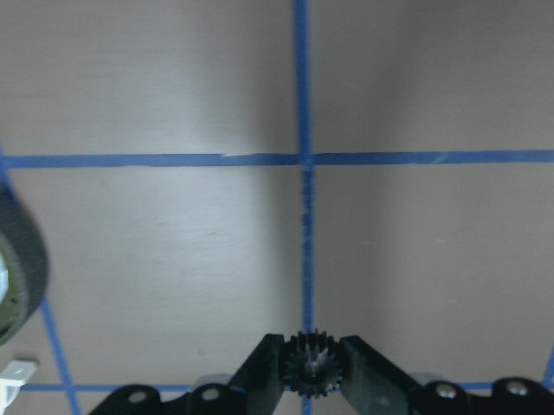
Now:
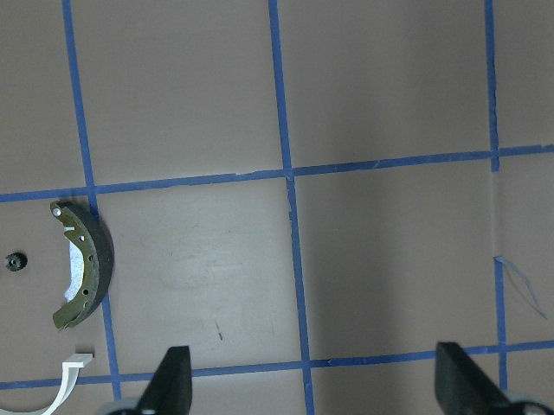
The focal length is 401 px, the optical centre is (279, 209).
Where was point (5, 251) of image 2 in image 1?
out of view
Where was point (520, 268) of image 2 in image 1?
out of view
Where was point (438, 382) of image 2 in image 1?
on the gripper
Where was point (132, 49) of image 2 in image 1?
out of view
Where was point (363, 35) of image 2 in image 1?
out of view
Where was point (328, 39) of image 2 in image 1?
out of view
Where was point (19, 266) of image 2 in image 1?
out of view
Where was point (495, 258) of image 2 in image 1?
out of view
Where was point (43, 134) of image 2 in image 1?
out of view
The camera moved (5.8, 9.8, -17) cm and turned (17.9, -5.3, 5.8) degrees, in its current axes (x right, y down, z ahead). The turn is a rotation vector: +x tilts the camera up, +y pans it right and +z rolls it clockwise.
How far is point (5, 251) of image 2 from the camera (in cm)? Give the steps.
Match in image 1: out of view, so can't triangulate
Depth ≈ 49.4 cm
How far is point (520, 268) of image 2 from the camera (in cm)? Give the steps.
Match in image 1: out of view, so can't triangulate
Depth ≈ 48.2 cm
